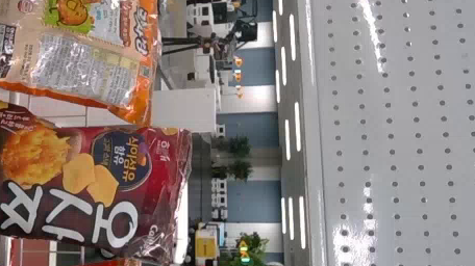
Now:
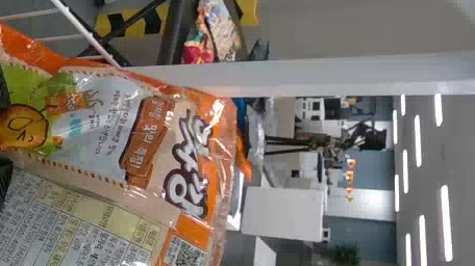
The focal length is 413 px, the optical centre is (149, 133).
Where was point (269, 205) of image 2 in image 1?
[169, 104]
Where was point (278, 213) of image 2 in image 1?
[179, 113]
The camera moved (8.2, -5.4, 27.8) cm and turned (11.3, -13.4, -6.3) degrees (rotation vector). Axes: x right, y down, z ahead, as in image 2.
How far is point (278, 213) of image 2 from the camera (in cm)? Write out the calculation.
Match in image 1: (179, 113)
Lens distortion: small
Without the rotation = (179, 113) rotated by (-11.3, 13.4, 6.3) degrees = (278, 205)
Parallax in y = 205 - 213 = -8 px, too small to triangulate
Depth ≈ 459.8 cm
